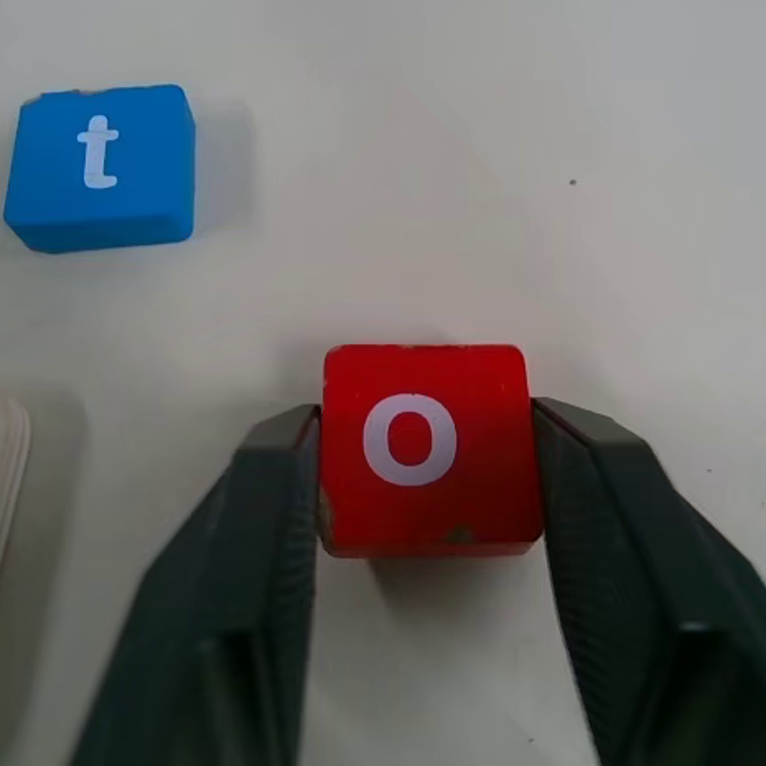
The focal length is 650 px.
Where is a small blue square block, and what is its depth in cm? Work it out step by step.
Location: (102, 160)
Endpoints: (11, 175), (193, 162)
Size in the image = sqrt((193 - 11)**2 + (175 - 162)**2) = 182 px
Real size ~ 3.2 cm
Distance = focal length * real size / size in the image = 650 * 3.2 / 182 = 11.4 cm
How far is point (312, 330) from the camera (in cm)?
11.3
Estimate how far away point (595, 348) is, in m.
0.112
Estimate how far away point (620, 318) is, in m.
0.114
